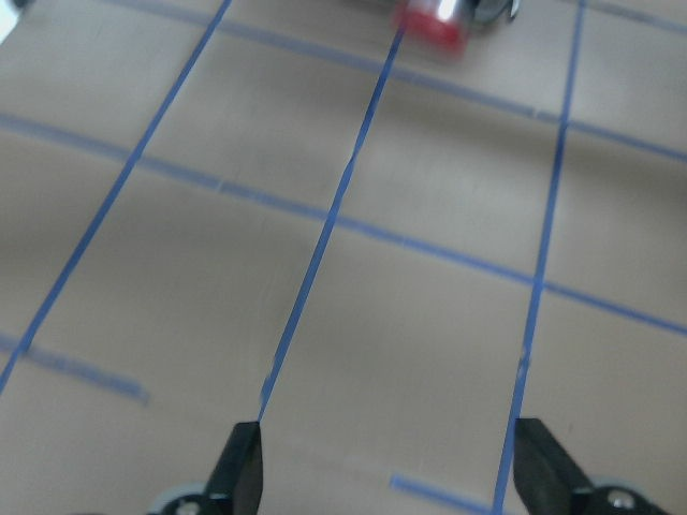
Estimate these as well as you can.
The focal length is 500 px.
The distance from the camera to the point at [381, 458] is 18.2 in.
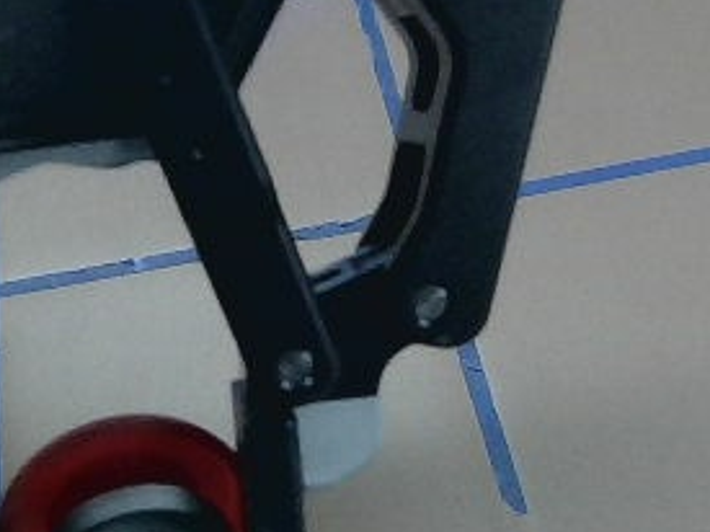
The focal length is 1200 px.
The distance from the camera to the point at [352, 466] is 6.3 in.
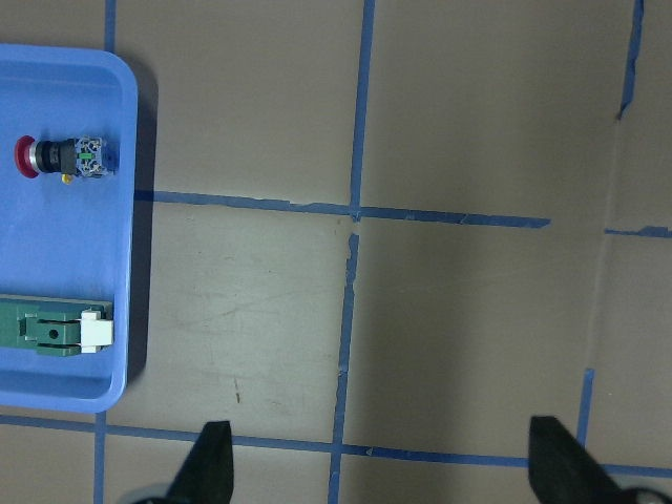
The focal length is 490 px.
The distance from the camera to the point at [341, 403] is 19.0 in.
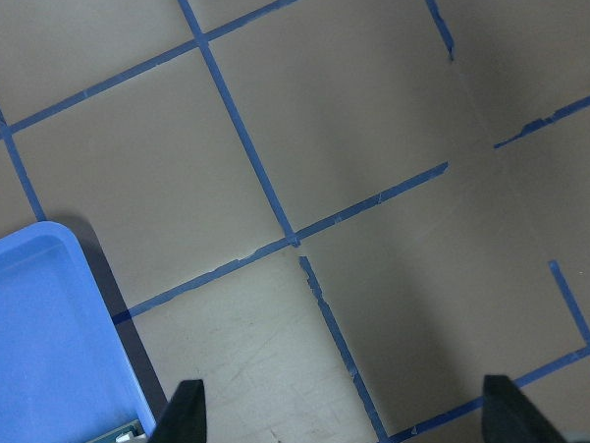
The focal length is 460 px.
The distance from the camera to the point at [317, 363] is 19.0 in.
